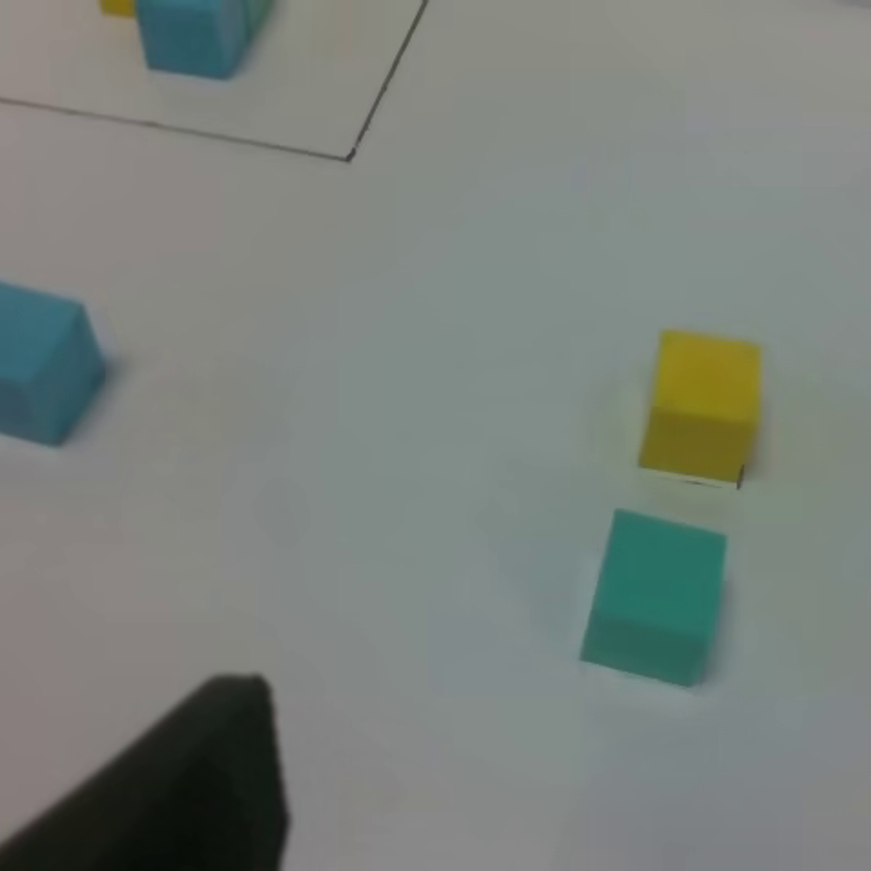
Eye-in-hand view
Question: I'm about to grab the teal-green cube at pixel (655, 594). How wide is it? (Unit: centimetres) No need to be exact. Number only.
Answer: 4

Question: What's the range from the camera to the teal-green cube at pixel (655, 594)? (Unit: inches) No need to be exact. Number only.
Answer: 14

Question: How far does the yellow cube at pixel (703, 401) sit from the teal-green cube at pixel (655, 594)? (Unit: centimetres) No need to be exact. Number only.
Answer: 8

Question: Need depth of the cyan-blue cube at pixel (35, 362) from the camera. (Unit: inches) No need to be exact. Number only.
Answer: 15

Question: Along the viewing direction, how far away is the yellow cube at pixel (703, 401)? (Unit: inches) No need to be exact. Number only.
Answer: 16

